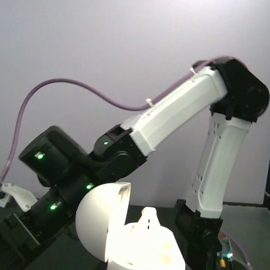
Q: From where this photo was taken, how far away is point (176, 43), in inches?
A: 28.3in
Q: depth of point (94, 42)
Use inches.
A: 29.4in
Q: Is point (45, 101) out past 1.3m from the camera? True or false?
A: false
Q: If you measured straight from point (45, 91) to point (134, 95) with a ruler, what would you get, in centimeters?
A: 29.1cm
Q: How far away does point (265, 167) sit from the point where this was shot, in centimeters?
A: 75.7cm
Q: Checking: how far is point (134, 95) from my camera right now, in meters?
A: 0.768m
